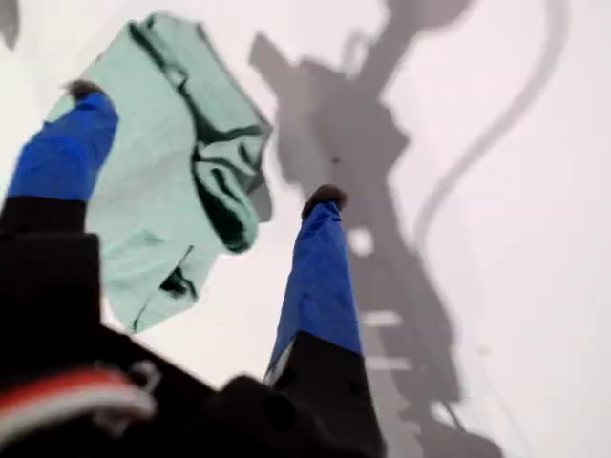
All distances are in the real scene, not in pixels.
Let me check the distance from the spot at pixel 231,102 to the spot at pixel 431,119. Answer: I'd say 11 centimeters.
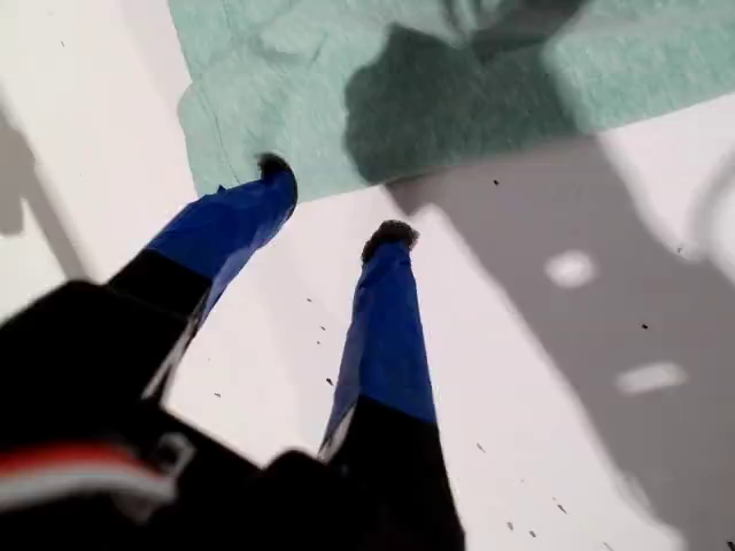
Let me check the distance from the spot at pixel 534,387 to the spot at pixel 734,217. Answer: I'd say 8 centimeters.
